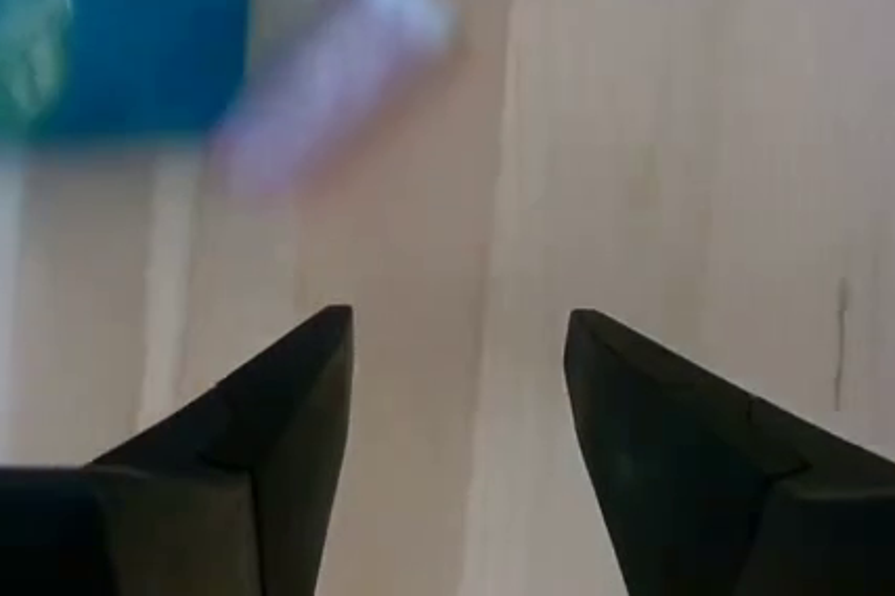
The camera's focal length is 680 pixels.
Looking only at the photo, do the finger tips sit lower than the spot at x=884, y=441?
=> No.
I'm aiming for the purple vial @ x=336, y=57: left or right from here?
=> Left.
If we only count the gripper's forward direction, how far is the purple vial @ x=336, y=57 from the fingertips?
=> 54 millimeters.
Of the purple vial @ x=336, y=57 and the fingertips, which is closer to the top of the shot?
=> The purple vial @ x=336, y=57.
